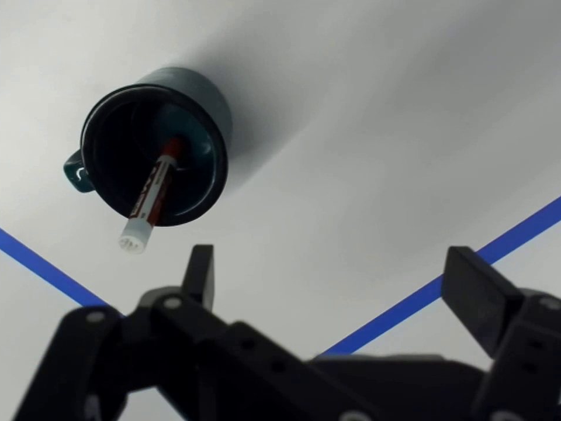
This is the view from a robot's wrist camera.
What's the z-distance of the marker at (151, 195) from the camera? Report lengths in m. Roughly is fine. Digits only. 0.30
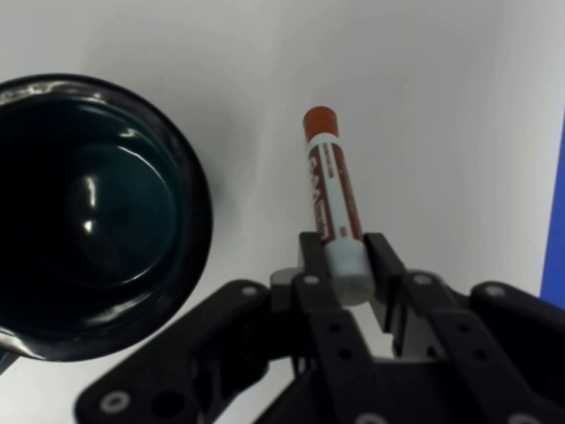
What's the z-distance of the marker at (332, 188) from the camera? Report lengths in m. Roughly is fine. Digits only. 0.18
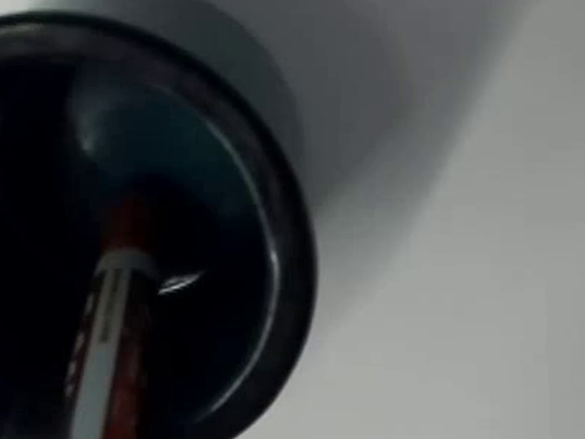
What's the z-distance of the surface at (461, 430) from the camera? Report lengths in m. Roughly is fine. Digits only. 0.33
